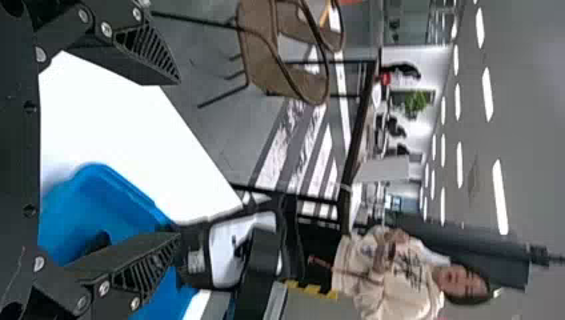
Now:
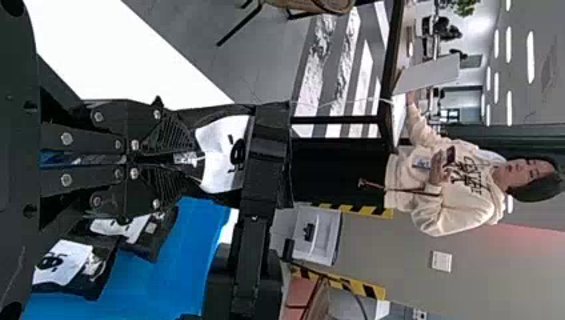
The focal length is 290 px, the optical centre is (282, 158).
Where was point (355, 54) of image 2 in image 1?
[318, 135]
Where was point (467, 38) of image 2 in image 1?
[410, 137]
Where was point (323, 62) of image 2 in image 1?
[289, 137]
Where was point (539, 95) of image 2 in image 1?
[466, 199]
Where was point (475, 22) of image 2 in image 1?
[418, 125]
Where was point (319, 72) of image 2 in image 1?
[284, 146]
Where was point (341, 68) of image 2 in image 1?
[304, 145]
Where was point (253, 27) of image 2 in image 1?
[234, 97]
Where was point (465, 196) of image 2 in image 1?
[405, 289]
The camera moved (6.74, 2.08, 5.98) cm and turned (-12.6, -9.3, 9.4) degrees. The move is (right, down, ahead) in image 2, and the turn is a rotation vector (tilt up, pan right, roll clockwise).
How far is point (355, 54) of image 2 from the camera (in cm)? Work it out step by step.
Match in image 1: (318, 135)
Lens distortion: small
Corrected for the turn = (318, 135) rotated by (12.6, 9.3, -9.4) degrees = (360, 57)
Disparity in x = 360 - 355 = 5 px, too small to triangulate
Estimated depth ≈ 391.4 cm
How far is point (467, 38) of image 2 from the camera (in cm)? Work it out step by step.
Match in image 1: (410, 137)
Lens distortion: small
Corrected for the turn = (410, 137) rotated by (12.6, 9.3, -9.4) degrees = (468, 37)
Disparity in x = 468 - 467 = 1 px, too small to triangulate
Estimated depth ≈ 857.1 cm
